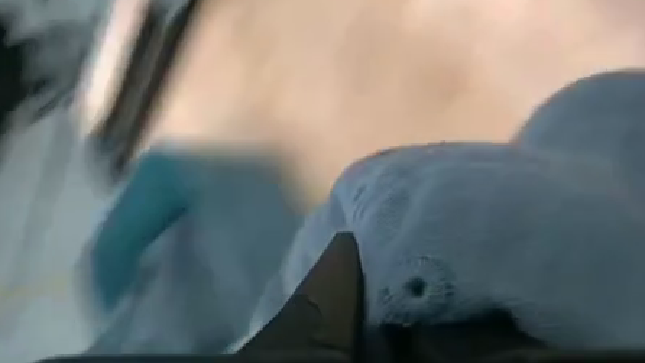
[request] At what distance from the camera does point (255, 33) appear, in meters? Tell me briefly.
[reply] The depth of point (255, 33) is 0.461 m.
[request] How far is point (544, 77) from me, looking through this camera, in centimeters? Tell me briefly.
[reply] Point (544, 77) sits 29.9 cm from the camera.
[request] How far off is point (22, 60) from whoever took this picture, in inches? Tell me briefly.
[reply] Seen from the camera, point (22, 60) lies at a depth of 10.0 in.
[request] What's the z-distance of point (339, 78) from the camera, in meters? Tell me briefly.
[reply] Point (339, 78) appears at a camera distance of 0.402 m.
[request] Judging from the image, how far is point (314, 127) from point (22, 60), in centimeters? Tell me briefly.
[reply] From point (314, 127) to point (22, 60) it is 23.7 cm.
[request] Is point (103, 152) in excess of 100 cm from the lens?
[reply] No
